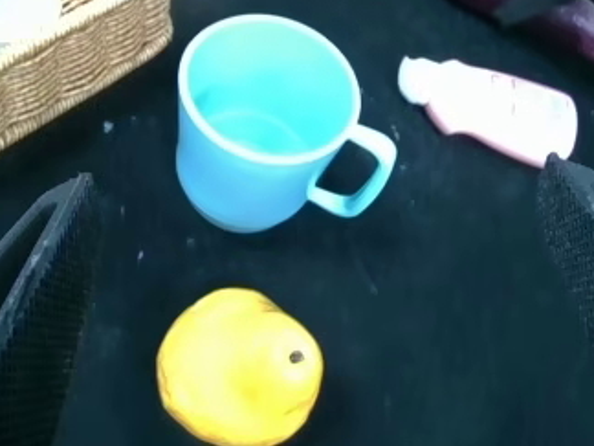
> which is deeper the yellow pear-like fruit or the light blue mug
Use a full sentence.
Of the two, the yellow pear-like fruit and the light blue mug, the farther is the light blue mug.
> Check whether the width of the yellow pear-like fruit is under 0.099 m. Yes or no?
yes
